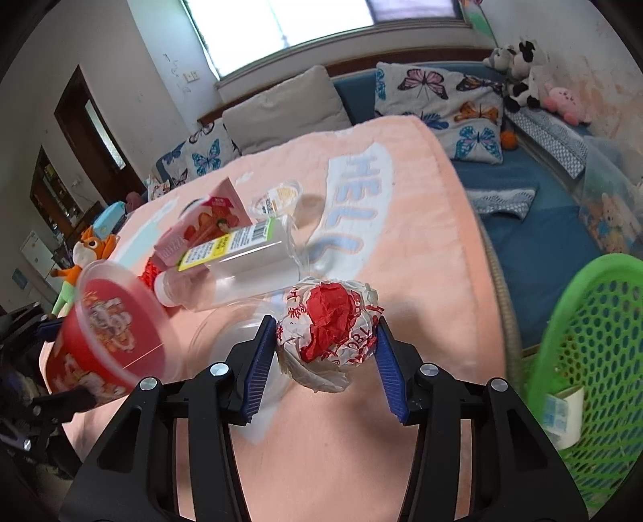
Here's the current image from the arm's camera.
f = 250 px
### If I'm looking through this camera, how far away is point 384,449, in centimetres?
about 10.6 centimetres

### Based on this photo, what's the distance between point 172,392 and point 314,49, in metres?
about 1.932 metres

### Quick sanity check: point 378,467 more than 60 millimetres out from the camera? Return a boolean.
true

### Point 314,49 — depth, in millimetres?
about 1271 millimetres

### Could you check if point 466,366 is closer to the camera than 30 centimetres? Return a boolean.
true

